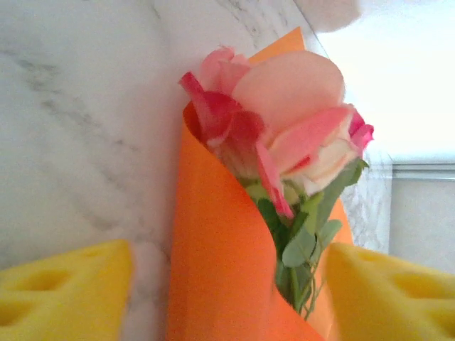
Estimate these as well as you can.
<question>up or down, tool frame, gripper line to the orange paper at (206, 285), how far</question>
<answer>down 27 millimeters</answer>
<question>From the wrist camera, does the marble at (92, 99) show up left or right of the gripper?</question>
<answer>left</answer>
<question>State the lateral offset of the orange paper at (206, 285) with respect to the gripper tips.</question>
<answer>left 9 millimeters</answer>
<question>How far in front of the tool tip does the orange paper at (206, 285) sit along the gripper's axis, ignoring sideways offset?</question>
<answer>approx. 8 millimeters</answer>
<question>How far forward must the end effector still travel before its fingertips come level with the marble at (92, 99)?</question>
<answer>approx. 24 millimeters</answer>
